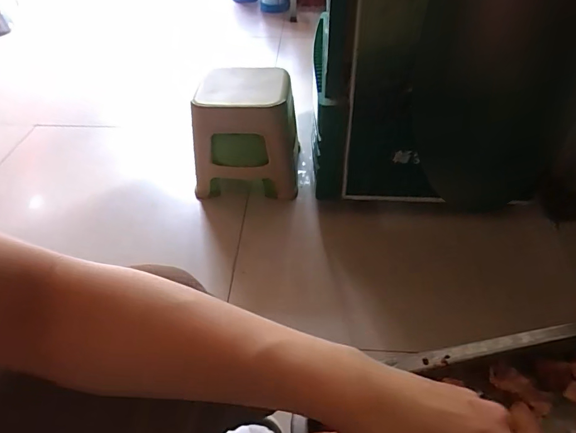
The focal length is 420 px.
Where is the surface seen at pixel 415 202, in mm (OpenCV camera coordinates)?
(318, -34, 1034)

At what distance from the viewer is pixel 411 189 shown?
1.010 m

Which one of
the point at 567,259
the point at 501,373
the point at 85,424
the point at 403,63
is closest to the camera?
the point at 501,373

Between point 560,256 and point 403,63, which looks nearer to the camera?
point 403,63

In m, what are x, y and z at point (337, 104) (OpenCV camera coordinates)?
(0.105, -0.239, 0.884)

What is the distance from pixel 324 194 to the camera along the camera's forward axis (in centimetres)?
108.0

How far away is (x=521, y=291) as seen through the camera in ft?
3.607

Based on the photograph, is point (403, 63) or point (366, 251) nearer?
point (403, 63)

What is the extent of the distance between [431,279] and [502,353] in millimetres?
851

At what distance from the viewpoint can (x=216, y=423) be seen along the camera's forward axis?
0.496 m

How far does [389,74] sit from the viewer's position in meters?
0.844

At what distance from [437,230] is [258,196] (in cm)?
48.1

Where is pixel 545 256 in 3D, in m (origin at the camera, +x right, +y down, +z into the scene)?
(0.644, 0.101, 1.040)

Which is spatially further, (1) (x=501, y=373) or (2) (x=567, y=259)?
(2) (x=567, y=259)

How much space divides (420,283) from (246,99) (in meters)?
0.691

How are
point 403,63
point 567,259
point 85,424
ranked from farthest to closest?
point 567,259 → point 403,63 → point 85,424

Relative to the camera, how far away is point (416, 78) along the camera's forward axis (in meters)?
0.816

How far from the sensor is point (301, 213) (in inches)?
45.23

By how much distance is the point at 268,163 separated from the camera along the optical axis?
1100 millimetres

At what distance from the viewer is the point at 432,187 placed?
0.995 meters

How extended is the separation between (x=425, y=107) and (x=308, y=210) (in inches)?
16.36

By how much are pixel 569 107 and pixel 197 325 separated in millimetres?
880

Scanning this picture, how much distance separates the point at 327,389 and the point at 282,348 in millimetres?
33
